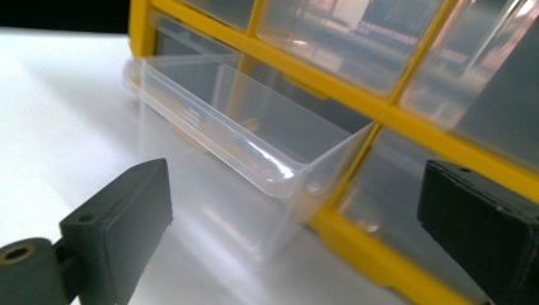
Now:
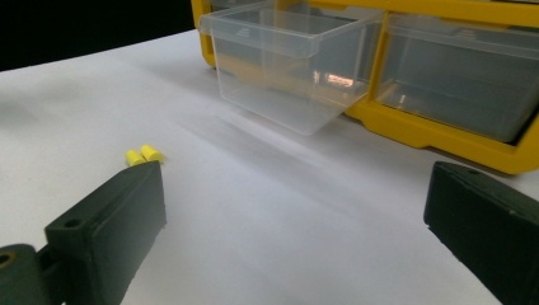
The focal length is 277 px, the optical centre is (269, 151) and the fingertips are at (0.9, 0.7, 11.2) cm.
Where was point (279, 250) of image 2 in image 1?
out of view
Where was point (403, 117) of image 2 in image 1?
[368, 244]
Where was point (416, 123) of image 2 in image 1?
[380, 257]
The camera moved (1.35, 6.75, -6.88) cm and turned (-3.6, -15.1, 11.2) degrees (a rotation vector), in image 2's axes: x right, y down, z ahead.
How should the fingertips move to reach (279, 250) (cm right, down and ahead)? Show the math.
In image 1: out of view, so can't triangulate
Depth ≈ 16.9 cm
Right of the camera = (x − centre x) × depth ÷ focal length = (279 − 269) × 16.9 ÷ 277 = 0.6 cm
Down from the camera = (y − centre y) × depth ÷ focal length = (250 − 151) × 16.9 ÷ 277 = 6.0 cm
From the fingertips = (right, down, depth) − fingertips = (0.6, 6.0, 16.9) − (0.9, 0.7, 11.2) = (-0.3, 5.3, 5.7) cm
Between the fingers? no
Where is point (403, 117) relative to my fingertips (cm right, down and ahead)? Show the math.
In image 1: (368, 244)
Lens distortion: small
With the camera's turn undone = (368, 244) rotated by (3.6, 15.1, -11.2) degrees = (476, 206)
Parallax in y = 206 − 117 = 89 px
Pixels from centre = 206 − 151 = 55 px
Depth = (focal length × move down − pixels from centre × move ahead) ÷ parallax = (277 × 6.75 − 55 × (-6.88)) ÷ 89 = (1869.75 − (-378.4)) ÷ 89 = 2248.15 ÷ 89 = 25.3 cm
Right of the camera ≈ 12.4 cm
Down from the camera ≈ -3.2 cm
From the fingertips = (right, down, depth) − fingertips = (12.4, -3.2, 25.3) − (0.9, 0.7, 11.2) = (11.5, -3.9, 14.1) cm
Between the fingers? no
